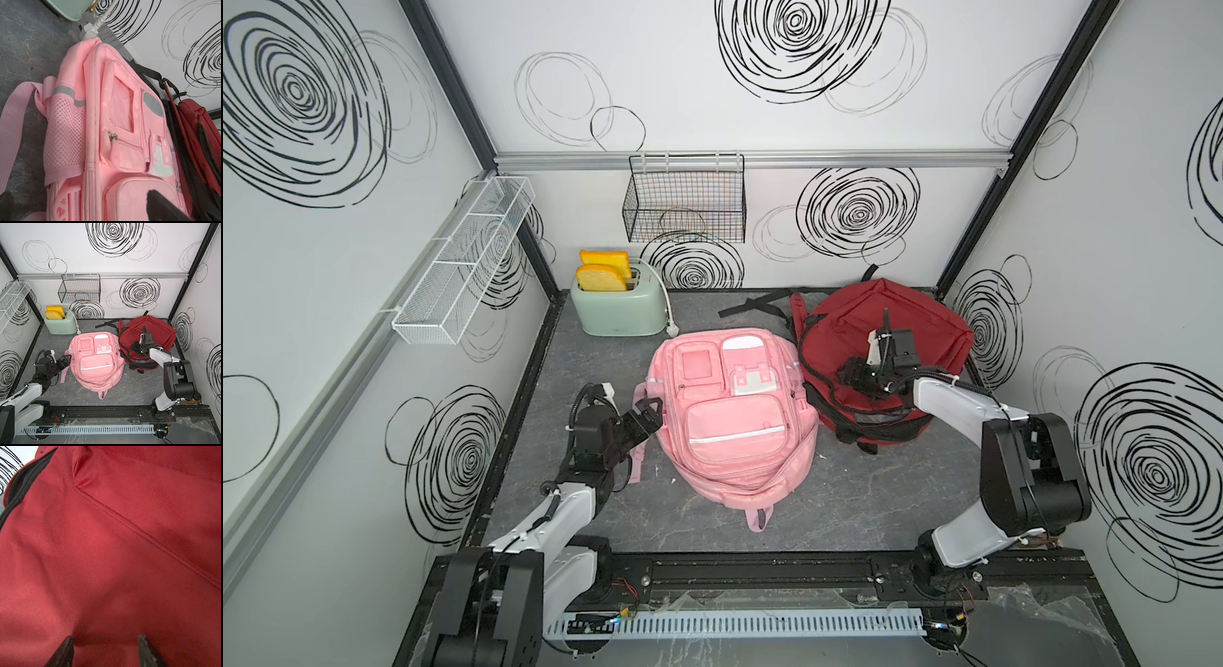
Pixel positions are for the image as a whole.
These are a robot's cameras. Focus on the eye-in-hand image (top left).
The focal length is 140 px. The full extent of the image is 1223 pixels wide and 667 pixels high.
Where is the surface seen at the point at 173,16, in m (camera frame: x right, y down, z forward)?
(0.181, -0.264, 0.491)

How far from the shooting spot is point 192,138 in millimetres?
438

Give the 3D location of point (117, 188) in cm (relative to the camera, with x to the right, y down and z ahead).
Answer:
(0.7, 8.6, 17.2)

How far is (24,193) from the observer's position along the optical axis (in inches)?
5.11

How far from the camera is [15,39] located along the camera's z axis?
0.173m

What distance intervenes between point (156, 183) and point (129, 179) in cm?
8.4

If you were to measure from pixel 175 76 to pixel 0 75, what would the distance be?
0.670 meters

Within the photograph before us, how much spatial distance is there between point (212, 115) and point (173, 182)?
2.252 feet

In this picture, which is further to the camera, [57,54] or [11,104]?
[57,54]

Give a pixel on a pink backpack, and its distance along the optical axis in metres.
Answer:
[120,118], 0.236 metres

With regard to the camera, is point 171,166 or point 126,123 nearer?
point 126,123

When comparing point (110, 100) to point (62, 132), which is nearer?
point (62, 132)

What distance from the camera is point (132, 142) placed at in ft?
0.792

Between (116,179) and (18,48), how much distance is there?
0.683 feet

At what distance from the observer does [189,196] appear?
394 mm

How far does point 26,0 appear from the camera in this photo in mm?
209

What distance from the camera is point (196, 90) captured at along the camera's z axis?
2.492 feet

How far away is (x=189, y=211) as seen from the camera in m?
0.379
